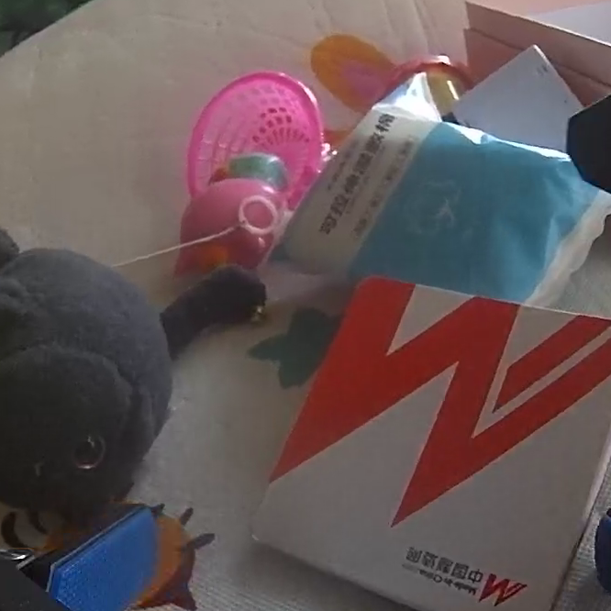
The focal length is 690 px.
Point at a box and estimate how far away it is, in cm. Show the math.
Pixel: (445, 454)
Edges: (391, 597), (506, 301)
Apparent size = √((506 − 391)² + (597 − 301)²) = 318 px
True size ≈ 8.0 cm
Distance = focal length × true size ÷ apparent size = 690 × 8.0 ÷ 318 = 17.4 cm
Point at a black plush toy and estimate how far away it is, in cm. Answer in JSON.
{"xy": [52, 413], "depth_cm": 16.1}
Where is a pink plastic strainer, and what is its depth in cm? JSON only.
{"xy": [267, 110], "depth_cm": 31.2}
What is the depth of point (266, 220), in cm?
27.8
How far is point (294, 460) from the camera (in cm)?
17.7
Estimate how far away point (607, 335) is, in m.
0.160
